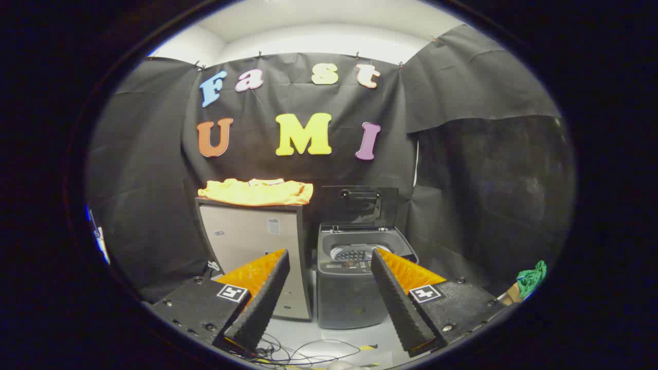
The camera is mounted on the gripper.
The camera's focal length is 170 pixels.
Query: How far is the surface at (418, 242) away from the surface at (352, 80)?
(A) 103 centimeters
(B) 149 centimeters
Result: (B)
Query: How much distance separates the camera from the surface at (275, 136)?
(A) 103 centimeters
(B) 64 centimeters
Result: (A)
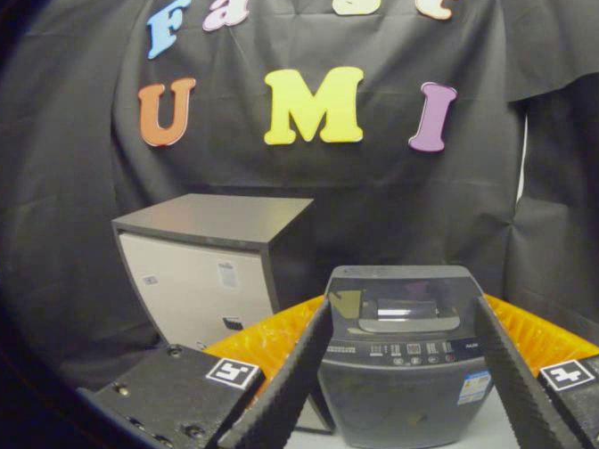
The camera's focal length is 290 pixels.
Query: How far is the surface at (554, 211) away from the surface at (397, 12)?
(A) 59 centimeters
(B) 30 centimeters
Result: (A)
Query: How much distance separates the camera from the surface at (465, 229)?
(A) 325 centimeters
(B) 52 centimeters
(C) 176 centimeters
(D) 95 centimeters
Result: (B)
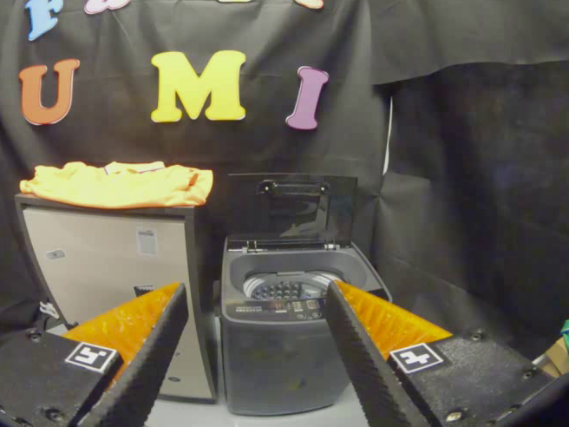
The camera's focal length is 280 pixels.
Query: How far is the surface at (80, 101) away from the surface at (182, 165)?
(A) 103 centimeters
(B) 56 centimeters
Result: (B)
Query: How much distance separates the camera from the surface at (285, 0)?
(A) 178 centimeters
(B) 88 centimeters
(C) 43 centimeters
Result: (B)
